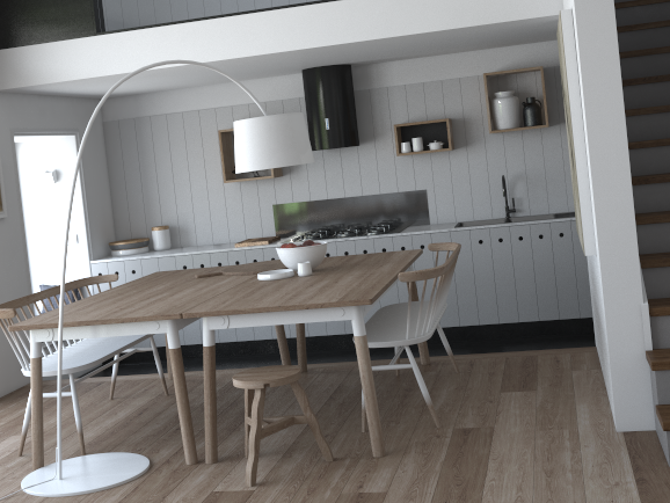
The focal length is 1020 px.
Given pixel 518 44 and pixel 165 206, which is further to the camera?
pixel 165 206

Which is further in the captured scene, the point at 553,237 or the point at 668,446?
the point at 553,237

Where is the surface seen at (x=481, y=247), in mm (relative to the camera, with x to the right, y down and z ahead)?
(1137, -36, 8006)

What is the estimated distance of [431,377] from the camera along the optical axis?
6.40 meters

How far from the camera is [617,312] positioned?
4825 mm

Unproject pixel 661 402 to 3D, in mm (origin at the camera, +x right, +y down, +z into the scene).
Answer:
(1431, 659, 4585)

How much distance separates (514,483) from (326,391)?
7.04ft

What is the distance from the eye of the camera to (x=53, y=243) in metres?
8.73

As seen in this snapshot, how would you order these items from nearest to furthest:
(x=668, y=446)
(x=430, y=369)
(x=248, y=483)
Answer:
1. (x=668, y=446)
2. (x=248, y=483)
3. (x=430, y=369)

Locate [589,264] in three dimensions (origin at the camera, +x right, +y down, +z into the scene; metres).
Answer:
(1.59, 0.08, 6.48)

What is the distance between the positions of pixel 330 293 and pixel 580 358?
2.12 meters

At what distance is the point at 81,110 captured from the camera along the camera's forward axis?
8.72 metres

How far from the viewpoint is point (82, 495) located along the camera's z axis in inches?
188

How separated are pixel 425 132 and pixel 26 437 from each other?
4.34 metres

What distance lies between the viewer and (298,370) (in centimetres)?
483

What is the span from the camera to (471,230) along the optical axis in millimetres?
8007

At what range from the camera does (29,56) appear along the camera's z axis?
716 centimetres

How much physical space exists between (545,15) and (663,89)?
0.86m

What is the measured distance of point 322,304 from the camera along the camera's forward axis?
482 cm

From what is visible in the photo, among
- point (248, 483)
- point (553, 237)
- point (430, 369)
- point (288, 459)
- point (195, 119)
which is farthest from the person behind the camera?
point (195, 119)

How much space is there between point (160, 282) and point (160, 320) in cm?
141

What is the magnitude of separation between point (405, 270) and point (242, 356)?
292cm

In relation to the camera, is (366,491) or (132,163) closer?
(366,491)
